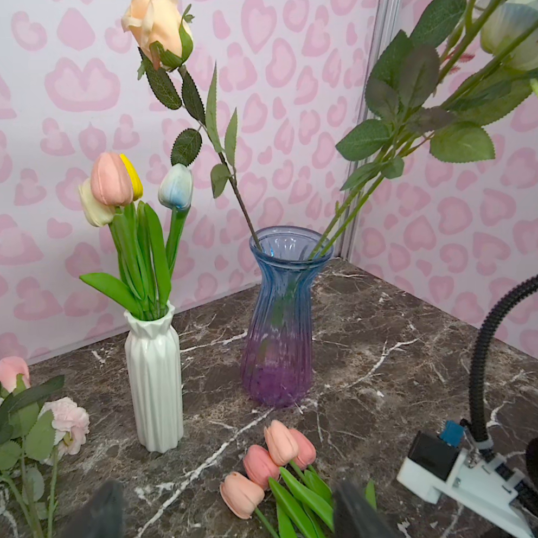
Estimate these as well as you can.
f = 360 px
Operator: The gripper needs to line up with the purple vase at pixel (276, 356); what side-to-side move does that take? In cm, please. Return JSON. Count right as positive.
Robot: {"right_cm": 6.6}
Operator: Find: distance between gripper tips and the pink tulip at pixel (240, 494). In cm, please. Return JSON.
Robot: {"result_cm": 32.2}
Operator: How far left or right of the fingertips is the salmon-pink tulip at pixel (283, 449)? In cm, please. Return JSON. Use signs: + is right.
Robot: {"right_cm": 6.3}
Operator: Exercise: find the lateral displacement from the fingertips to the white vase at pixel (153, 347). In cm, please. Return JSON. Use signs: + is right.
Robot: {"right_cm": -7.7}
